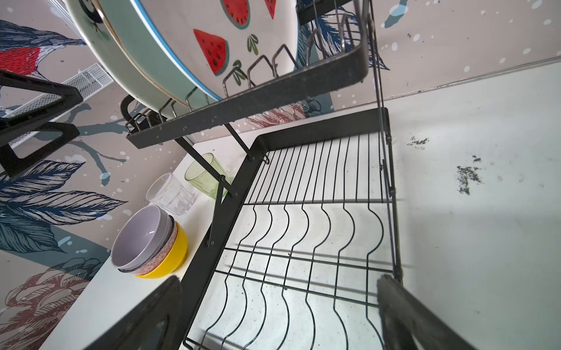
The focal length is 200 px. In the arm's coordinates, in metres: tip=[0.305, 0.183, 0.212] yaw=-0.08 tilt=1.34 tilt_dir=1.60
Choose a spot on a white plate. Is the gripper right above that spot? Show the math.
White plate: at (207, 39)
Where the gripper would land: below the picture
Offset right in the picture ≈ -0.019 m
Offset up in the picture ≈ 0.146 m
Picture right, in the arm's axes = (cos(yaw), sin(yaw)) = (cos(-0.08), sin(-0.08)) = (0.997, -0.080)
Picture up, in the arm's axes = (-sin(yaw), cos(yaw)) = (0.080, 0.997)
Move = offset right × picture right + offset up × picture up = -0.019 × (0.997, -0.080) + 0.146 × (0.080, 0.997) = (-0.007, 0.147) m
New position = tip + move = (0.305, 0.183) + (-0.007, 0.147) = (0.298, 0.330) m
Length of the move = √((-0.007)² + 0.147²) = 0.147 m
Lined up (within 0.02 m)? 0.147 ≥ 0.02, so no
